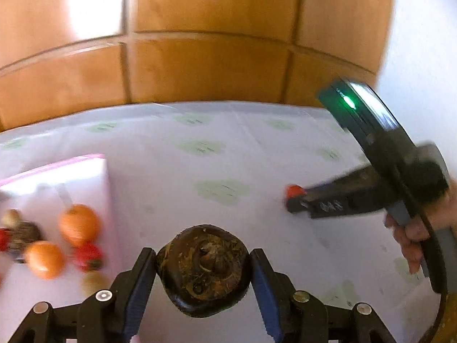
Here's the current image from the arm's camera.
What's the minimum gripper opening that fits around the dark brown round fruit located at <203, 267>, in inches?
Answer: 1.8 inches
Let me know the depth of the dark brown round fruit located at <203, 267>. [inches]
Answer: 3.9 inches
